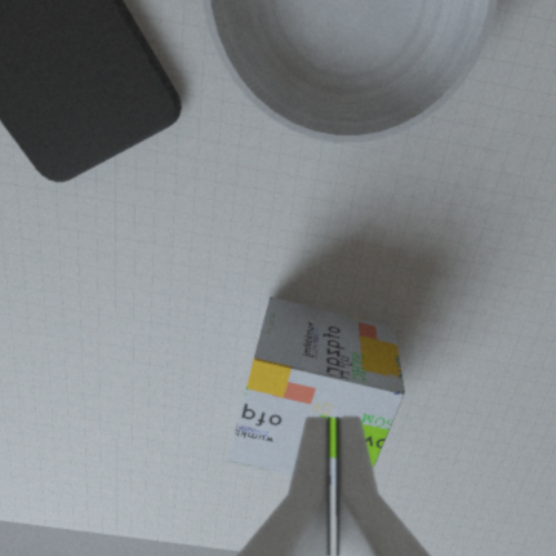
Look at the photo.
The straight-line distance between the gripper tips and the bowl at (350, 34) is 179 millimeters.
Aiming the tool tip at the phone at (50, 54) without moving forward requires 120 millimeters to the left and 61 millimeters up.
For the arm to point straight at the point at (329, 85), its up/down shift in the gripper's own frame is 49 millimeters up.
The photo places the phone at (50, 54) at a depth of 220 millimeters.
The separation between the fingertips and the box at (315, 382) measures 134 millimeters.
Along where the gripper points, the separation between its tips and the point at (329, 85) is 163 millimeters.
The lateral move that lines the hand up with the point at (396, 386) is 29 millimeters to the right.
